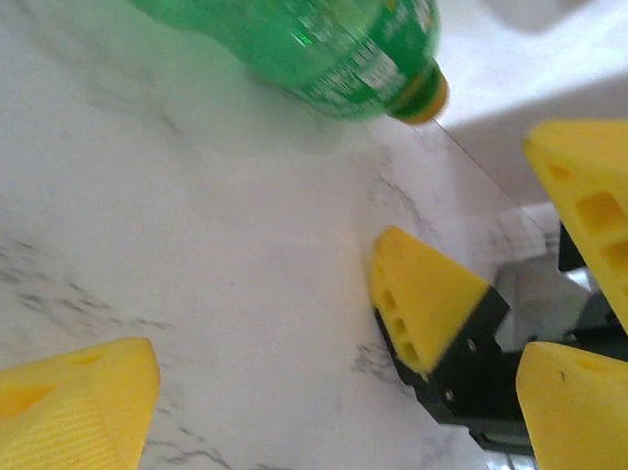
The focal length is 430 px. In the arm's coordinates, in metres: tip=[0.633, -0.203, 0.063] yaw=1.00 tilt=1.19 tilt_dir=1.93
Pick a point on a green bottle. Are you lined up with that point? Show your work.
Green bottle: at (342, 38)
Where the gripper would land if lowered straight down: (198, 362)
Offset right in the image ≈ 0.000 m
Offset up in the image ≈ 0.090 m
Image right, in the arm's axes = (cos(yaw), sin(yaw)) = (cos(1.00), sin(1.00)) = (0.540, 0.841)
Image up, in the arm's axes = (-sin(yaw), cos(yaw)) = (-0.841, 0.540)
Move = offset right × image right + offset up × image up = 0.000 × (0.540, 0.841) + 0.090 × (-0.841, 0.540) = (-0.076, 0.049) m
Goal = tip + move = (0.633, -0.203) + (-0.076, 0.049) = (0.557, -0.154) m
Length of the move = √((-0.076)² + 0.049²) = 0.090 m
Lined up (within 0.02 m)? 0.090 ≥ 0.02, so no
